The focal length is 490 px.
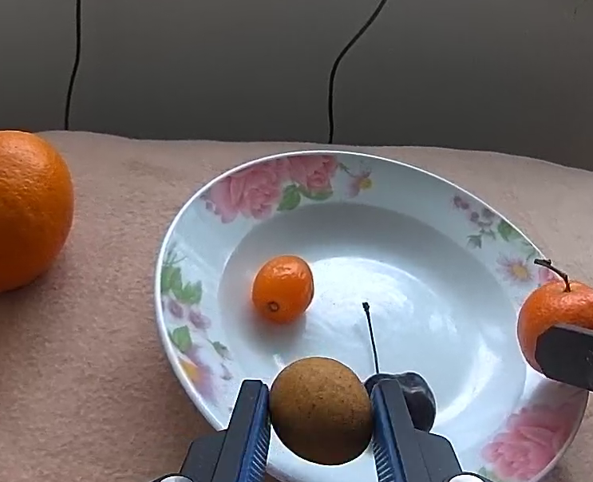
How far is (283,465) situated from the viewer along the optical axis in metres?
0.13

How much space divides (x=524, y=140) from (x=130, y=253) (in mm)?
488

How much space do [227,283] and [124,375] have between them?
5.3 centimetres

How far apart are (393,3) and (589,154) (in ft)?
1.23

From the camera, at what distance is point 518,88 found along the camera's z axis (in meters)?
0.48

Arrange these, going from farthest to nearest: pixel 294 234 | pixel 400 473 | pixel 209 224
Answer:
pixel 294 234 > pixel 209 224 > pixel 400 473

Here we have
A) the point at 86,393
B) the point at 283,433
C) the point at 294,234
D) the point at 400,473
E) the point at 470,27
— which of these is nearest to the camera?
the point at 400,473

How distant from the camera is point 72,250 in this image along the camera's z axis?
20.7 centimetres

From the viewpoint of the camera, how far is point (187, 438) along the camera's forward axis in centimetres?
15.6

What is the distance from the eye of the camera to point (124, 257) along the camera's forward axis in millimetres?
210

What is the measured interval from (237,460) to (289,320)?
108 millimetres

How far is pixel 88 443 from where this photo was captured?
145 mm

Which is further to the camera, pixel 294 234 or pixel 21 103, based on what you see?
pixel 21 103

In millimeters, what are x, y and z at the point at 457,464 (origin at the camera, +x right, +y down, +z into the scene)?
(31, 43, 83)

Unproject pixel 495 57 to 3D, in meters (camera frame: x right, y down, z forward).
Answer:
(0.200, -0.191, 0.448)

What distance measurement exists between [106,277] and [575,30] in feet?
1.71

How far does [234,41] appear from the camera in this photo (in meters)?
0.38

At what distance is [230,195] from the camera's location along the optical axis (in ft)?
0.69

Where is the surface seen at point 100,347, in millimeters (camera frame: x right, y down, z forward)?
(-75, 40, 174)

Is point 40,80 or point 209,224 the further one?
point 40,80

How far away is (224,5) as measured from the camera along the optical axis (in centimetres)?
36.1

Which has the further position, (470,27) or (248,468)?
(470,27)

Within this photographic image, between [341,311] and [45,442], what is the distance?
12.9cm
